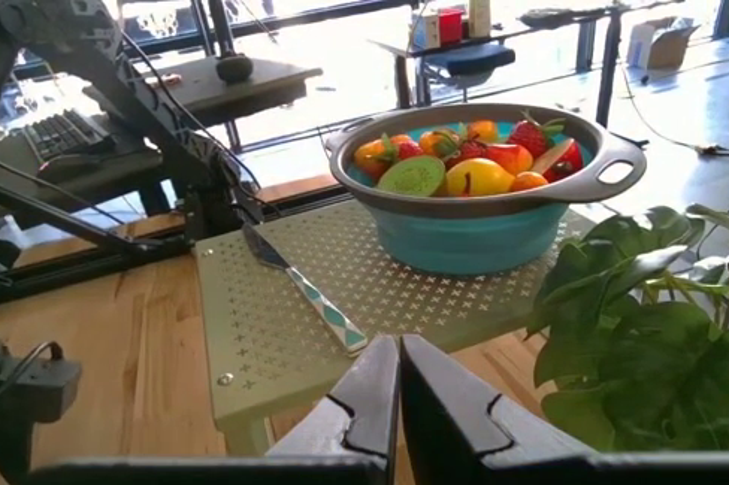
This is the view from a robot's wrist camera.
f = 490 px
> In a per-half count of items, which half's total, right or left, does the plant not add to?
Left
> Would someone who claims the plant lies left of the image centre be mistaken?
Yes
